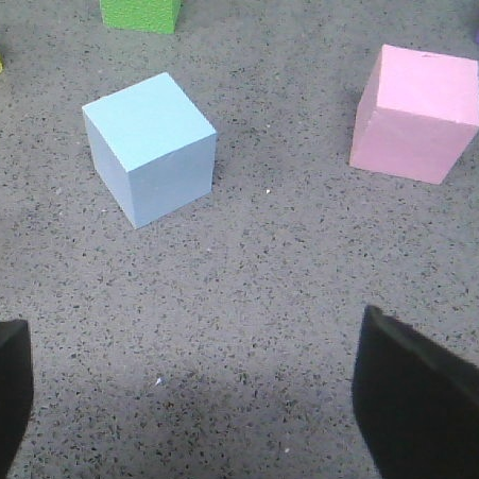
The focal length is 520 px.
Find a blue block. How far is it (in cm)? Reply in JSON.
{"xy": [151, 138], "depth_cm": 30.2}
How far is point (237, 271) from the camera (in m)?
0.325
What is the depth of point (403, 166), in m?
0.356
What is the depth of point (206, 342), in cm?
30.0
